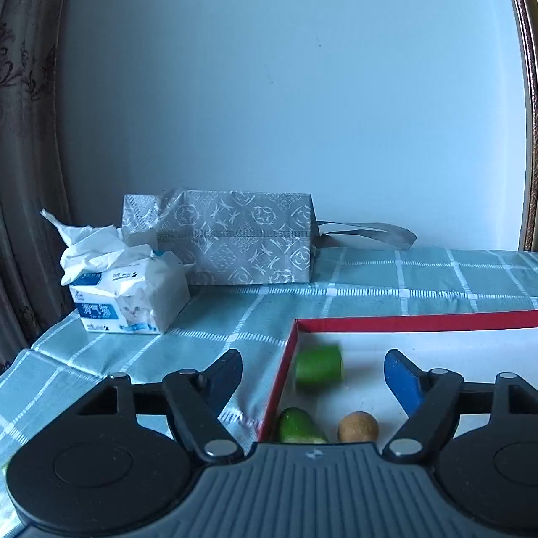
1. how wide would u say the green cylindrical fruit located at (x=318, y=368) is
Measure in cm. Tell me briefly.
3.8 cm, roughly.
